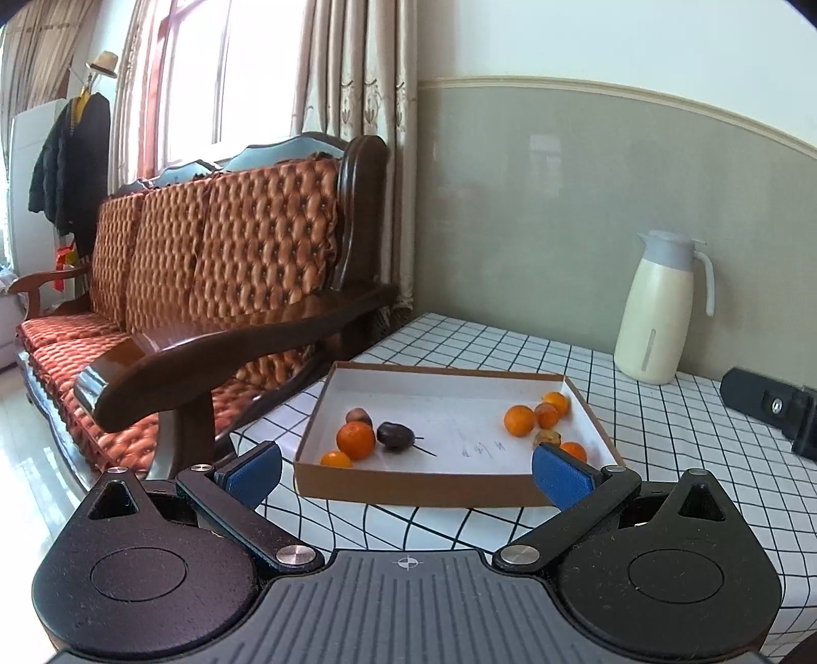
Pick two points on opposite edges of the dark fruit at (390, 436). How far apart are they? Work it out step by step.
Real size ≈ 4.3 cm
Edge pixels: (376, 434), (414, 441)
Apparent size = √((414 − 376)² + (441 − 434)²) = 39 px
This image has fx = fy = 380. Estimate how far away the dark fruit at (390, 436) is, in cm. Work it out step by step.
Distance from the camera = focal length × real size ÷ apparent size = 380 × 4.3 ÷ 39 = 41.9 cm
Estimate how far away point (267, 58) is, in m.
0.962
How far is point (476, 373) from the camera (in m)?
0.520
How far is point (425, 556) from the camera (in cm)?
6.1
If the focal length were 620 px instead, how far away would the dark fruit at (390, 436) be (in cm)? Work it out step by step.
Distance from the camera = focal length × real size ÷ apparent size = 620 × 4.3 ÷ 39 = 68.4 cm
